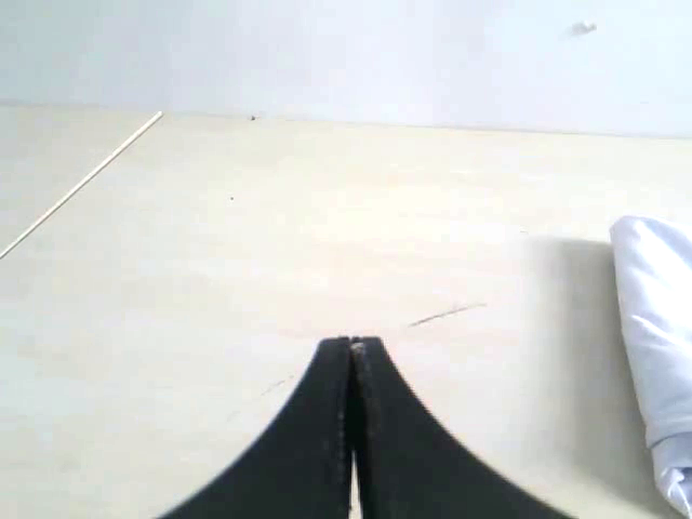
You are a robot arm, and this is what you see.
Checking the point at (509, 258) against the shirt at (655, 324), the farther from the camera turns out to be the point at (509, 258).
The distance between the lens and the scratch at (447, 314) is 39.3 cm.
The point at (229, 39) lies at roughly 64.5 cm from the camera.
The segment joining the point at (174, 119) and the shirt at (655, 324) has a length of 60.0 cm.
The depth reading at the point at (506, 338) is 36.8 cm.
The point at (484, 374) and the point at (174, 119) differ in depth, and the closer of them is the point at (484, 374).
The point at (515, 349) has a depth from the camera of 36.0 cm.
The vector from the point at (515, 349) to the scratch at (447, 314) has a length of 5.4 cm.
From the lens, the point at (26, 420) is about 32.5 cm away.
